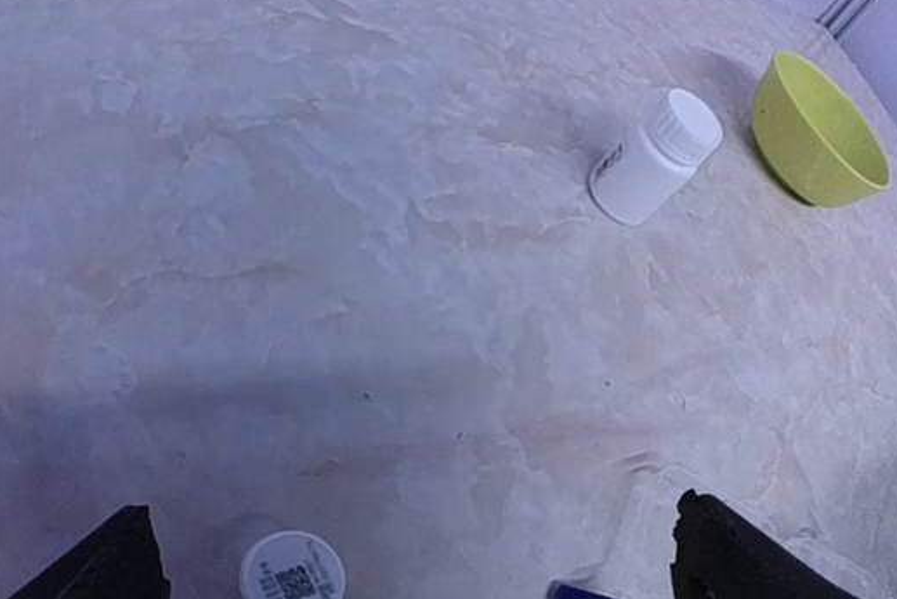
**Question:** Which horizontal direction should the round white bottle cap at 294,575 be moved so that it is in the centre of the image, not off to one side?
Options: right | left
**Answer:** right

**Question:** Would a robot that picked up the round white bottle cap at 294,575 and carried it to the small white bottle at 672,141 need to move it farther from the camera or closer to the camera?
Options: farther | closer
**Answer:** farther

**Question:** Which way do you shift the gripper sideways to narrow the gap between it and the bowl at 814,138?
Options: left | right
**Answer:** right

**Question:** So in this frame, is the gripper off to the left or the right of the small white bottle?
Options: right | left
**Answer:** left

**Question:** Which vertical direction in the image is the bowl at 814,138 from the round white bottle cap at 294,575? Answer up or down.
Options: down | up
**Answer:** up

